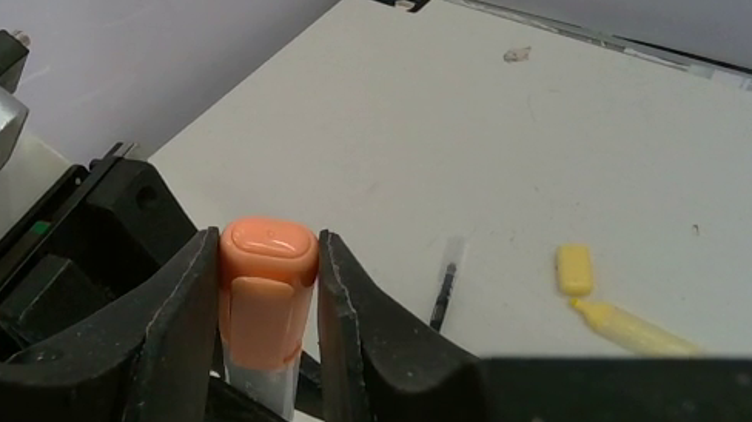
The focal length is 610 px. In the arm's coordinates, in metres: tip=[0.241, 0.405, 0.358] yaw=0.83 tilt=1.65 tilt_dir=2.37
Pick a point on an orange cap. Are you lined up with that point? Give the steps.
Orange cap: pixel (267, 256)
Going straight down, the gripper lands at: (269, 248)
Error right in the image ≈ 0.004 m
Error up in the image ≈ -0.010 m
Image right, in the arm's axes = (cos(yaw), sin(yaw)) = (cos(0.83), sin(0.83)) = (0.675, 0.738)
Image up, in the arm's axes = (-sin(yaw), cos(yaw)) = (-0.738, 0.675)
Move = error right * image right + error up * image up = 0.004 * (0.675, 0.738) + (-0.010) * (-0.738, 0.675) = (0.010, -0.004) m
New position = tip + move = (0.241, 0.405) + (0.010, -0.004) = (0.251, 0.401) m
Length of the move = sqrt(0.010^2 + (-0.004)^2) = 0.011 m
Lined up (within 0.02 m)? 0.011 < 0.02, so yes
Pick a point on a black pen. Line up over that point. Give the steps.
Black pen: pixel (447, 285)
Going straight down, the gripper lands at: (269, 248)
Error right in the image ≈ 0.045 m
Error up in the image ≈ 0.195 m, after correcting for the viewing angle (in raw pixels, the point is below the landing spot)
Image right, in the arm's axes = (cos(yaw), sin(yaw)) = (cos(0.83), sin(0.83)) = (0.675, 0.738)
Image up, in the arm's axes = (-sin(yaw), cos(yaw)) = (-0.738, 0.675)
Move = error right * image right + error up * image up = 0.045 * (0.675, 0.738) + 0.195 * (-0.738, 0.675) = (-0.114, 0.165) m
New position = tip + move = (0.241, 0.405) + (-0.114, 0.165) = (0.127, 0.570) m
Length of the move = sqrt((-0.114)^2 + 0.165^2) = 0.201 m
Lined up already (within 0.02 m)? 0.201 >= 0.02, so no
